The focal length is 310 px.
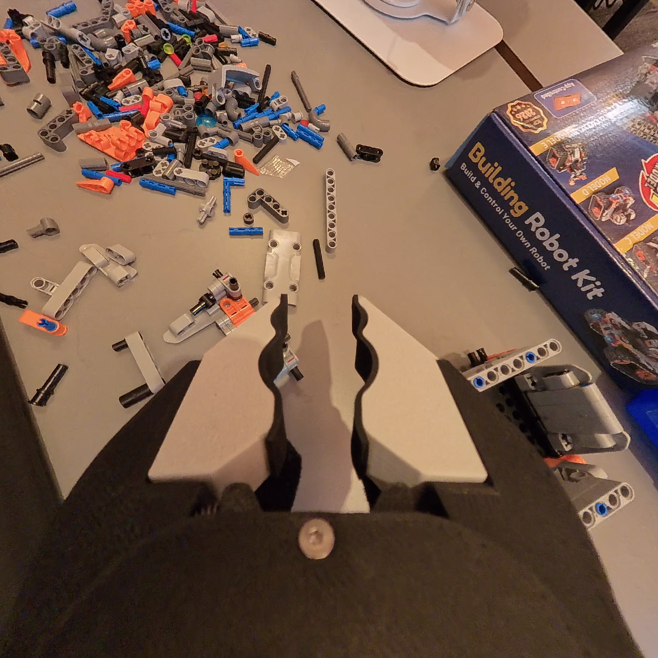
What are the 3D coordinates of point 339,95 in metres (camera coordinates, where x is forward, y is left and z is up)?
(0.279, -0.009, 0.214)

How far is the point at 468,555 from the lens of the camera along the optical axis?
1.91 inches

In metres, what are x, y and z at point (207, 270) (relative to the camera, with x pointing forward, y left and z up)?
(0.209, 0.084, 0.041)

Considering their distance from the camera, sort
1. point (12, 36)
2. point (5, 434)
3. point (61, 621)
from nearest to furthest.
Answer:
1. point (61, 621)
2. point (5, 434)
3. point (12, 36)

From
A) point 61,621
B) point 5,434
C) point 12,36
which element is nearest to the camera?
point 61,621

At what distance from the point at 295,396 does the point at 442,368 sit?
12.2cm

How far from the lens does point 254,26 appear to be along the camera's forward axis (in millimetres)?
284

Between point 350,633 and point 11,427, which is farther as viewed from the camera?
point 11,427

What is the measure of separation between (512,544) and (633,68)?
1.324ft

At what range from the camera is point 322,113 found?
0.269 m

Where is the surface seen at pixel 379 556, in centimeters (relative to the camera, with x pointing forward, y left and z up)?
(4.8, -0.8, -3.5)

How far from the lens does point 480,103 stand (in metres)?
0.310

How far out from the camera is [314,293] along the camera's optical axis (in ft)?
0.719

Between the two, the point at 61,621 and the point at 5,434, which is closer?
the point at 61,621

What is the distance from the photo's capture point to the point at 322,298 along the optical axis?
219mm

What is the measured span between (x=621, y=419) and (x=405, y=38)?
39.8 centimetres

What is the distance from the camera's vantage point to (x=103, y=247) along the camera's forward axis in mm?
199

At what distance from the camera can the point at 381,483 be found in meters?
0.075

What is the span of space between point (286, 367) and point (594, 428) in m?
0.160

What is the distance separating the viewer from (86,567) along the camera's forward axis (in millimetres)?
48

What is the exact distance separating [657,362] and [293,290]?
9.75 inches

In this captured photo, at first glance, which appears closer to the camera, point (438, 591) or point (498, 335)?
point (438, 591)

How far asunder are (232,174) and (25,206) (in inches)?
5.39
